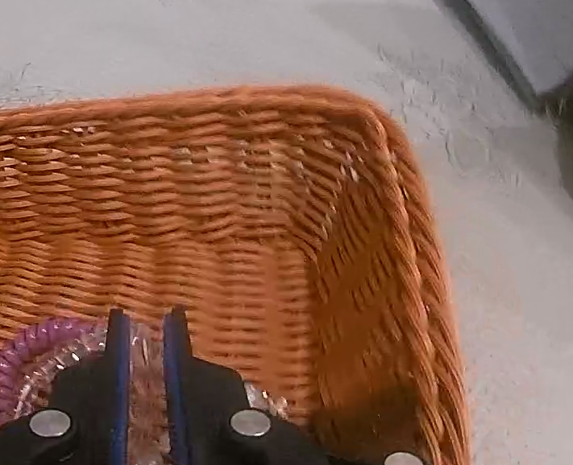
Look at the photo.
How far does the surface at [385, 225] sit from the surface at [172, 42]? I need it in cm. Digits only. 26.7
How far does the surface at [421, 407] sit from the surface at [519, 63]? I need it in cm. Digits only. 30.4
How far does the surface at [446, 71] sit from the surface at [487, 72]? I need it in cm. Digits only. 3.9
